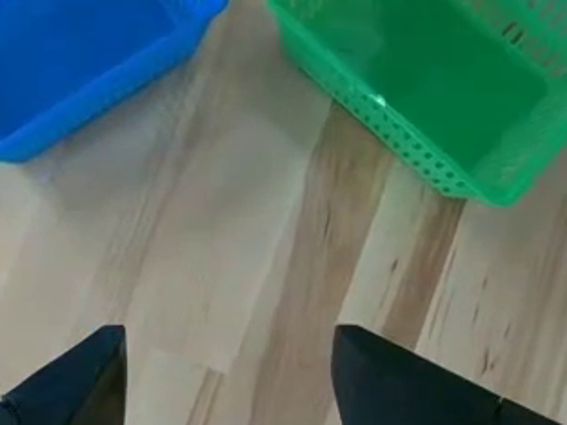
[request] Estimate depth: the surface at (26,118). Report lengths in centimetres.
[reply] 32.1
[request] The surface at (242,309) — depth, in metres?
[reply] 0.318
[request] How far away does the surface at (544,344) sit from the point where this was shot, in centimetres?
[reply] 33.7
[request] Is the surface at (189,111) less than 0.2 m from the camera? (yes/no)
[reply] No.
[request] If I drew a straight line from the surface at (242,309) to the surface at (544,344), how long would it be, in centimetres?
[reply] 16.2
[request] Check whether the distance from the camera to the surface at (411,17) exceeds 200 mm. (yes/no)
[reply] Yes.
